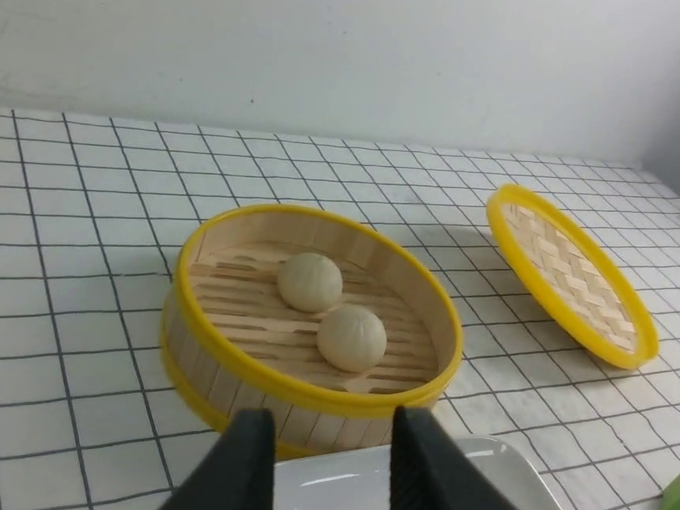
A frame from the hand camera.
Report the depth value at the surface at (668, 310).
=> The surface at (668, 310) sits about 825 mm away.
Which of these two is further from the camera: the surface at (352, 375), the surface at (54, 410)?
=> The surface at (352, 375), by depth.
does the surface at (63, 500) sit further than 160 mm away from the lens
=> yes
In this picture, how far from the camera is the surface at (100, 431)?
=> The camera is 434 mm from the surface at (100, 431).
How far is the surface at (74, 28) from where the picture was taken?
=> I'd say 687 mm.
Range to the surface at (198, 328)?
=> That's 456 mm.
